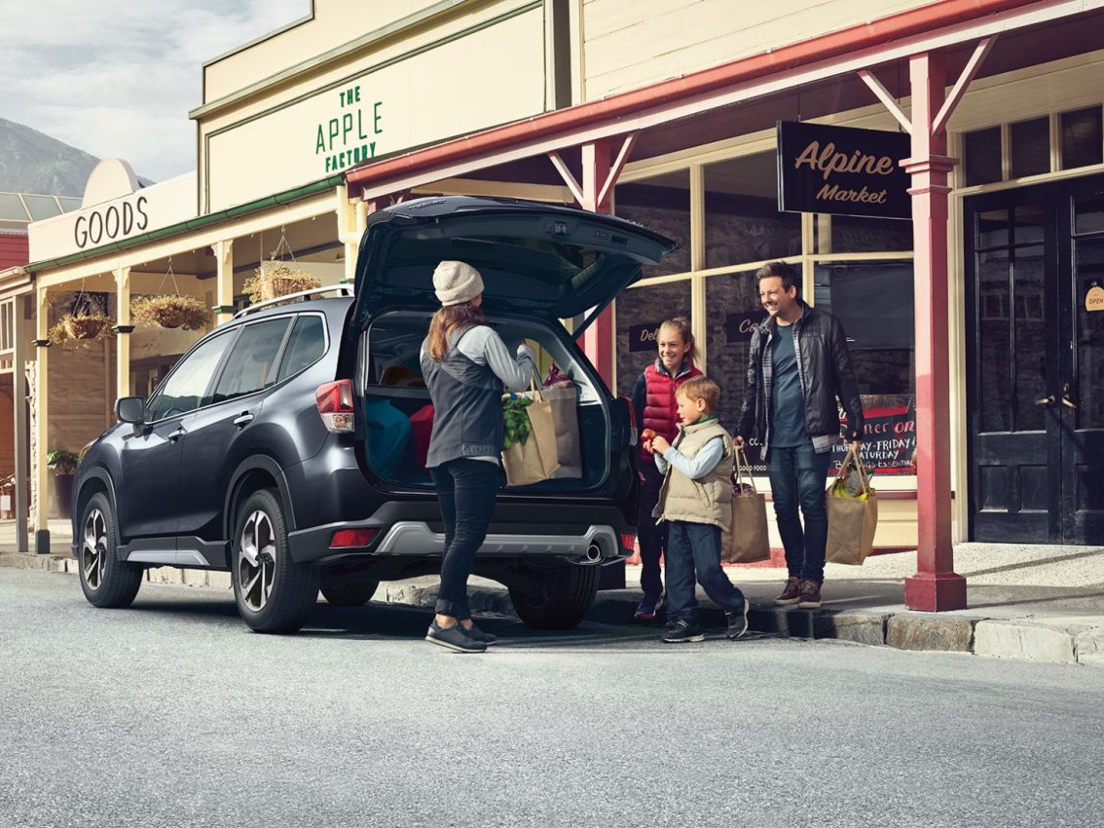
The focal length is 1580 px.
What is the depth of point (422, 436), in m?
8.297
